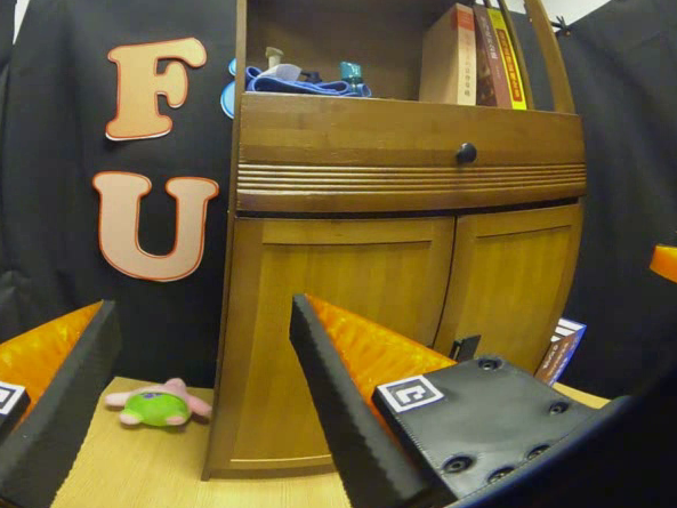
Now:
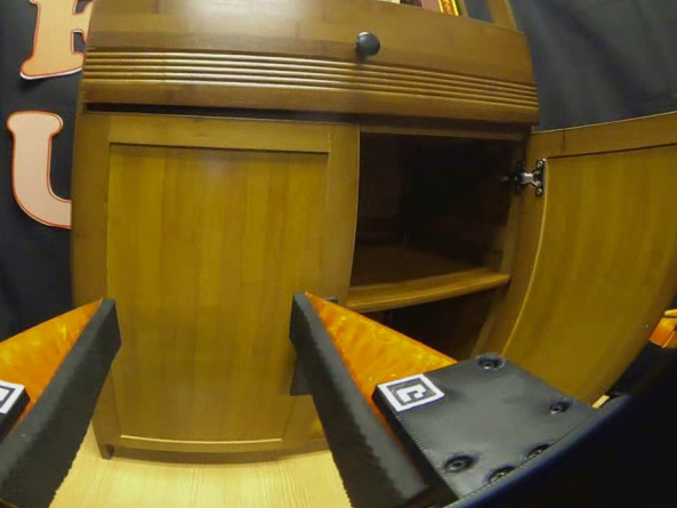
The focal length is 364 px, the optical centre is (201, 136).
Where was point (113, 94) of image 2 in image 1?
[267, 203]
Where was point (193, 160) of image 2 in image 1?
[330, 254]
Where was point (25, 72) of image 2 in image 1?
[111, 133]
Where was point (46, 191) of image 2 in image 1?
[134, 246]
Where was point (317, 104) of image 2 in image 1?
[426, 205]
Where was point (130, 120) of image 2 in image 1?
[280, 224]
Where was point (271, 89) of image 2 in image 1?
[394, 195]
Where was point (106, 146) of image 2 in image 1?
[260, 245]
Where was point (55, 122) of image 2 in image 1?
[144, 184]
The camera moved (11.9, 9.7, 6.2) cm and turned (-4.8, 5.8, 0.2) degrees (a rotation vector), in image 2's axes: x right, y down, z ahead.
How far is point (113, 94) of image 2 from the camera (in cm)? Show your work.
Same point in image 1: (267, 203)
Lens distortion: too large to triangulate
Depth ≈ 34.7 cm
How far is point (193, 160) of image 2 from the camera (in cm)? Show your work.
Same point in image 1: (330, 254)
Lens distortion: too large to triangulate
Depth ≈ 35.4 cm
